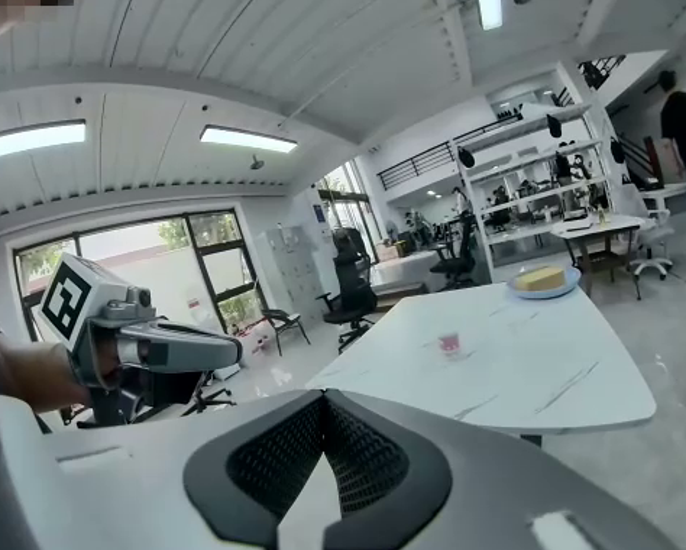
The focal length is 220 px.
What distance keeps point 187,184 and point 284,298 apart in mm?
2452

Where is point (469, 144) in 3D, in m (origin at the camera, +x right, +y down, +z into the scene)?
(1.534, -1.581, 2.248)

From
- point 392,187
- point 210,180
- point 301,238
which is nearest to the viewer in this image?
point 210,180

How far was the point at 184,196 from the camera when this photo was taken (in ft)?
9.05

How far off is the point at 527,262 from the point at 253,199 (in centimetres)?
464.7

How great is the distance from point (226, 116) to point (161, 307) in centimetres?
266.1

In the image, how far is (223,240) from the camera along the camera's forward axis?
358.5 centimetres

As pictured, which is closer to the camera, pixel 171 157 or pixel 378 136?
pixel 171 157

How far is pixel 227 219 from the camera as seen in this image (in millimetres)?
3727

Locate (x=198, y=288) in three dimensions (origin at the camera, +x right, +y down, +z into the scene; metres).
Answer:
(-1.991, 0.176, 2.666)

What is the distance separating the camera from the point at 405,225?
6259 millimetres

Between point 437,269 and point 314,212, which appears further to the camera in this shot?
point 314,212

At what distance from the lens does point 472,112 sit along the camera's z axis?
6.17 metres

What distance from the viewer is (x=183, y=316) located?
2754mm

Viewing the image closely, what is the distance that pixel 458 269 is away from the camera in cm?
276.5

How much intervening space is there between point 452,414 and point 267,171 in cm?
422.7

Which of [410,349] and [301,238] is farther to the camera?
[301,238]

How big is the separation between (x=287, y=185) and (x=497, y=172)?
3.90 meters

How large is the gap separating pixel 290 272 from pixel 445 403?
139.80 inches

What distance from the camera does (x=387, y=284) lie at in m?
4.12

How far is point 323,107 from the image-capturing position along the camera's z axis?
2.45 meters

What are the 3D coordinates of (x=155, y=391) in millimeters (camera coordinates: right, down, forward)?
(-189, 117, 160)

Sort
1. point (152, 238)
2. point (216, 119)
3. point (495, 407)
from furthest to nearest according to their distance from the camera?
point (152, 238), point (216, 119), point (495, 407)
